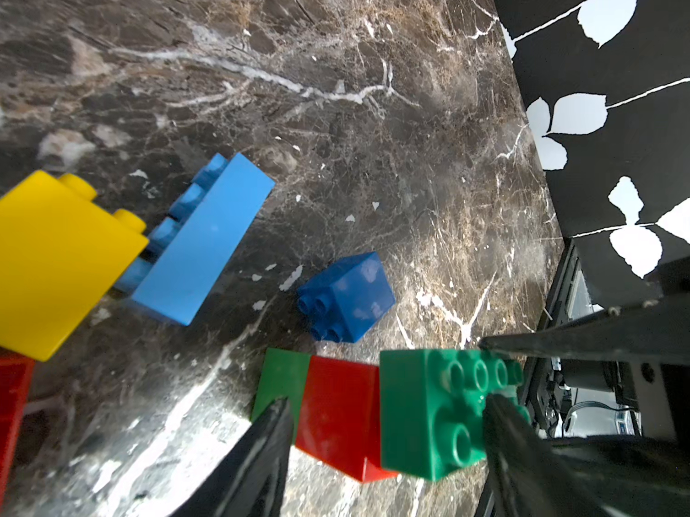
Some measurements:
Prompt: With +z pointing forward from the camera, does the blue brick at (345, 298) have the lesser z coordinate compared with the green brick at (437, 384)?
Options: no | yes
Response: no

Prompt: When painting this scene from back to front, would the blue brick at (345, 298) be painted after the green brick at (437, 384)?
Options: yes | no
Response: no

